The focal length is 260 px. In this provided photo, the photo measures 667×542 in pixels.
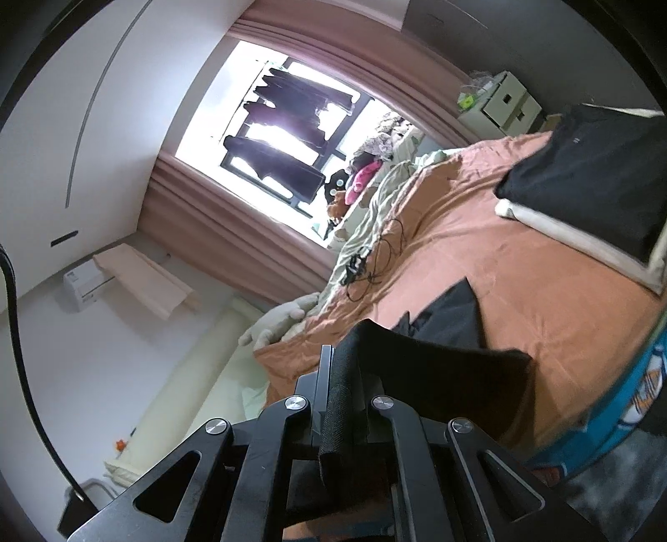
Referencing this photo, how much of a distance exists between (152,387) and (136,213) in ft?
5.24

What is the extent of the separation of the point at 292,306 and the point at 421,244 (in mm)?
1051

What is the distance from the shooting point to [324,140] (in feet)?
6.33

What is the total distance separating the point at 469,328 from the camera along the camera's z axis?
0.41 metres

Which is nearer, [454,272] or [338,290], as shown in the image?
[454,272]

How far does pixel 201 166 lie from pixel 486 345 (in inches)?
103.63

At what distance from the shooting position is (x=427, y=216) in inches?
35.96

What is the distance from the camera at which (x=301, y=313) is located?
1596 mm

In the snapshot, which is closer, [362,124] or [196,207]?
[196,207]

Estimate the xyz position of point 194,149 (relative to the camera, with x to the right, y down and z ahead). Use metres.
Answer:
(-1.415, -1.365, 1.999)

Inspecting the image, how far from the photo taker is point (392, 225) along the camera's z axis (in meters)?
1.04

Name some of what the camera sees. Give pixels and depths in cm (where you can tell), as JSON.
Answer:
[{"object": "black garment", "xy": [450, 321], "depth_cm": 47.7}, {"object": "window", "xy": [278, 139]}]

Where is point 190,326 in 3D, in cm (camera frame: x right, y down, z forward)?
(-120.7, 31.4, 186.4)

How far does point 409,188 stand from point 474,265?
69.1cm

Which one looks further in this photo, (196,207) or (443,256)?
(196,207)

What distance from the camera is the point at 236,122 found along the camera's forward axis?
2074 mm

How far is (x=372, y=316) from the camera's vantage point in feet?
3.01

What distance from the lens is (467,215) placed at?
64.9cm
